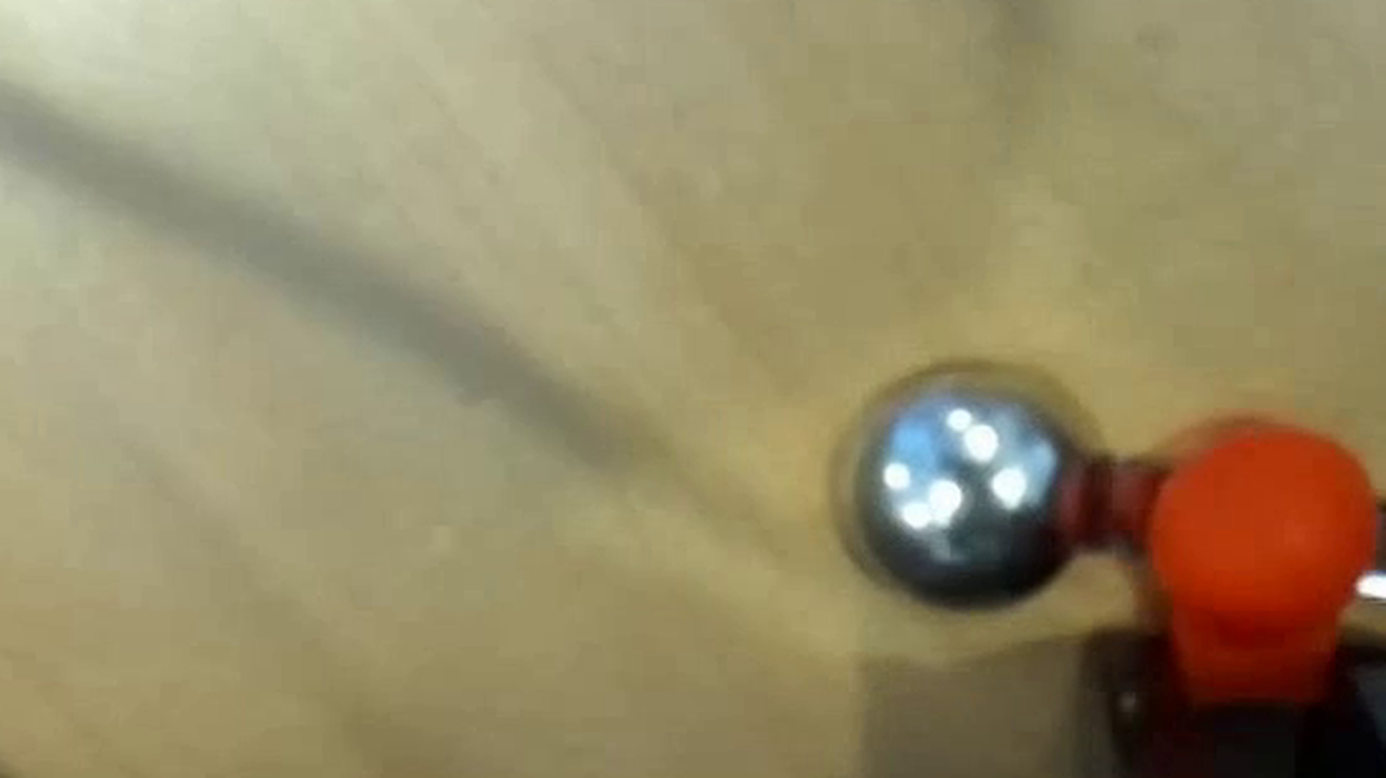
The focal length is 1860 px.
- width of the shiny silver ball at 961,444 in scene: 0.020 meters
